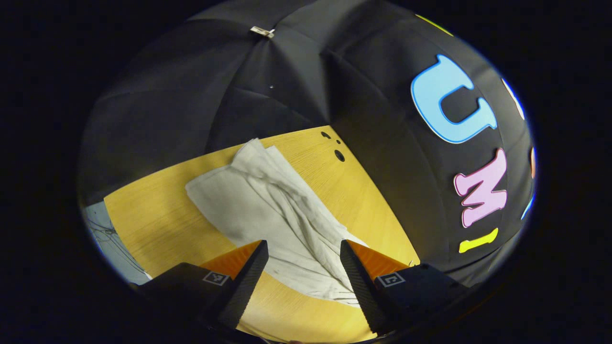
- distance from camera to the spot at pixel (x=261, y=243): 12.7 centimetres
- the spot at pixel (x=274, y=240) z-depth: 20.8 centimetres
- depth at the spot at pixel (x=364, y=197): 51.3 centimetres
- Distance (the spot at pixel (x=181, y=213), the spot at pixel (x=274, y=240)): 13.8 centimetres
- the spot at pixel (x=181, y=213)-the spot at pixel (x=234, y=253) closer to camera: the spot at pixel (x=234, y=253)
